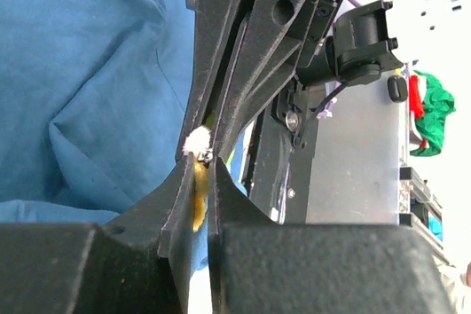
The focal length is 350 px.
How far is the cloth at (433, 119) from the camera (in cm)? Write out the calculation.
Physical size ≈ 24.7 cm
Opposite edges: (431, 155), (436, 78)
Size in pixels = sqrt((436 - 431)^2 + (155 - 78)^2) = 77 px
Distance from the camera = focal length * physical size / size in pixels = 350 * 24.7 / 77 = 112.3 cm
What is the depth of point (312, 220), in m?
0.494
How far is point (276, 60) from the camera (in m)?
0.165
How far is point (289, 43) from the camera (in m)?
0.169
